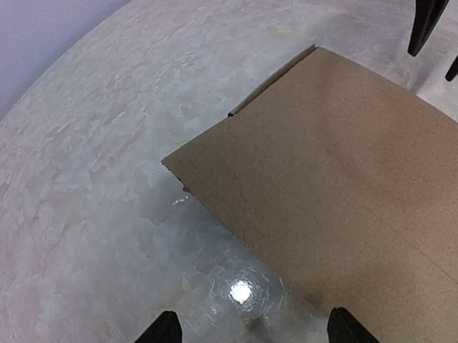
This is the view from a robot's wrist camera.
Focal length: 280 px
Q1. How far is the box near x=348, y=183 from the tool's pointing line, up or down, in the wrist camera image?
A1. 1.3 cm up relative to the gripper axis.

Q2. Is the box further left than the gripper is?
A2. Nope

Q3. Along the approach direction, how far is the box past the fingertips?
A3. Close to 9.4 cm.

